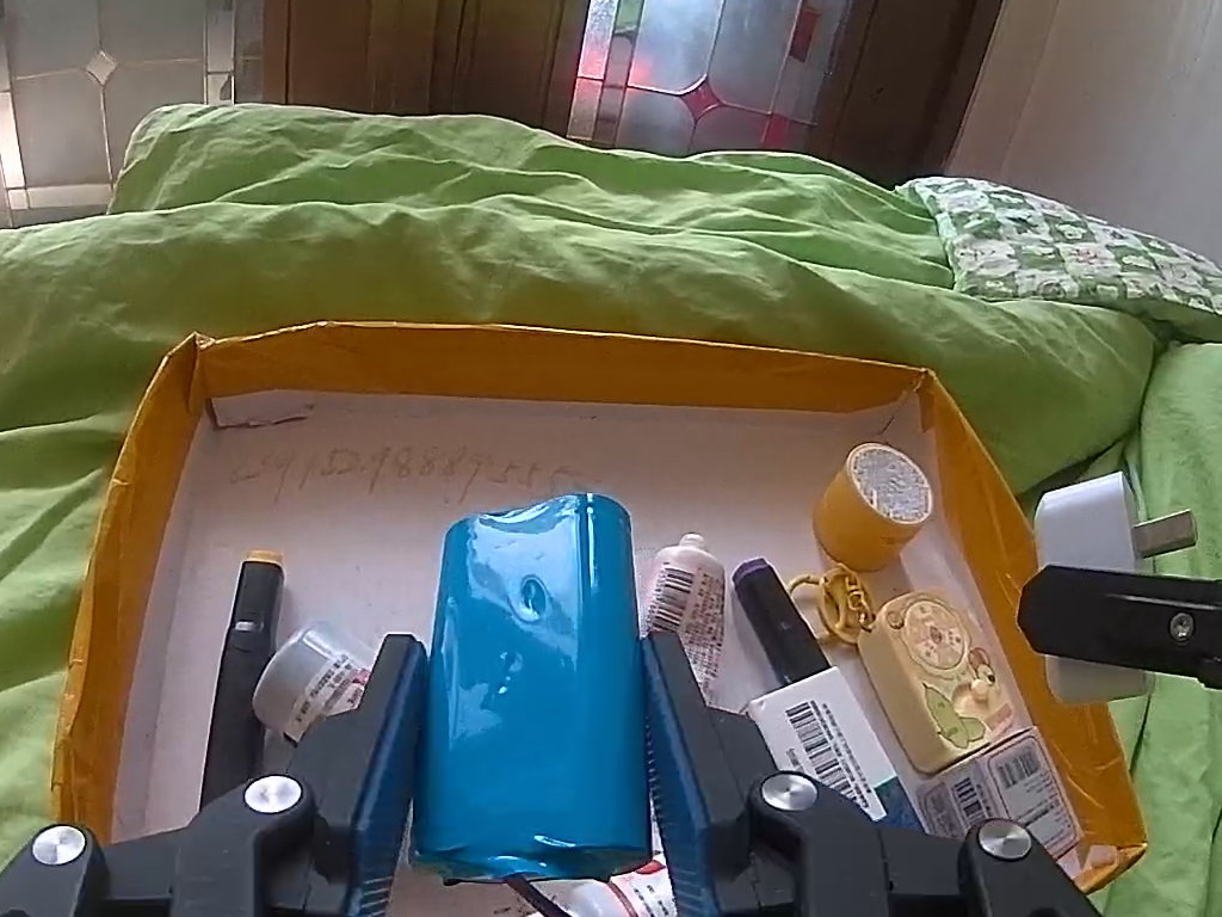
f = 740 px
Starting from the centre of the picture, which direction leads toward the yellow-rimmed box at x=110, y=517, left or right? left
If you stood in front of the camera looking at it, would the yellow-rimmed box at x=110, y=517 be on your left? no
